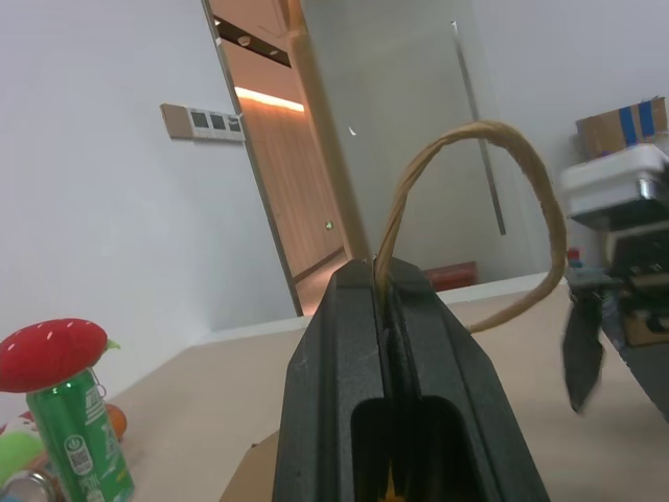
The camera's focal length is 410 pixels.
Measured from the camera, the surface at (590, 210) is 18 centimeters away.
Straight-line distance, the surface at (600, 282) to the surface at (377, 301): 19 centimeters.
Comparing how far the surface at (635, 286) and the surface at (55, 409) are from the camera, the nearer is the surface at (635, 286).
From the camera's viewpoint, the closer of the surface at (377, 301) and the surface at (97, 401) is the surface at (377, 301).
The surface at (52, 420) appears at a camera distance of 38 centimeters.
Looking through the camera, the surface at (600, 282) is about 21 centimeters away.
